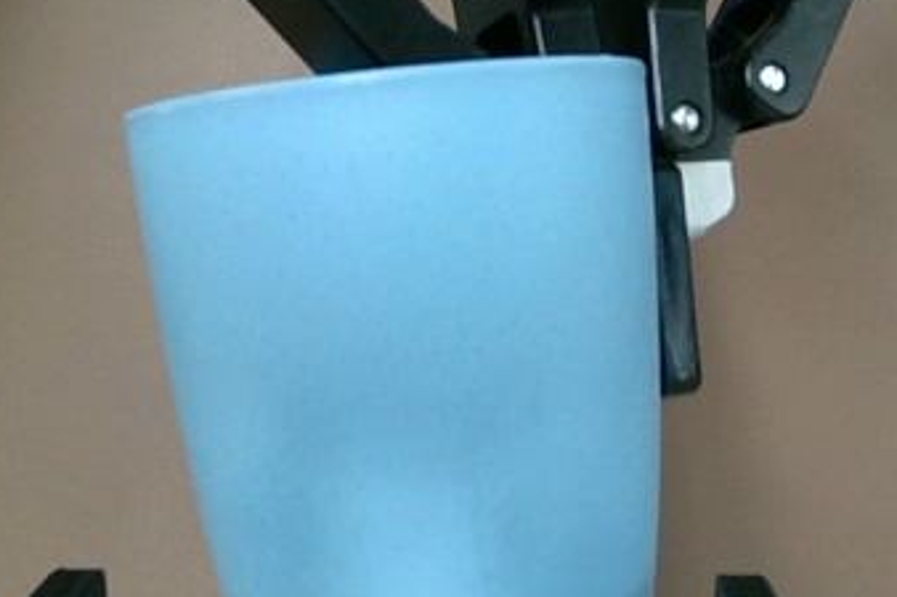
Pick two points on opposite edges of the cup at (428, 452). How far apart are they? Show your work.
Physical span ~ 6.8 cm
Opposite edges: (192, 471), (658, 434)
Span in the image = sqrt((658 - 192)**2 + (471 - 434)**2) = 467 px
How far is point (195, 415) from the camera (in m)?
0.147
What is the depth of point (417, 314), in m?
0.129
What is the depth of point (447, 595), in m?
0.135
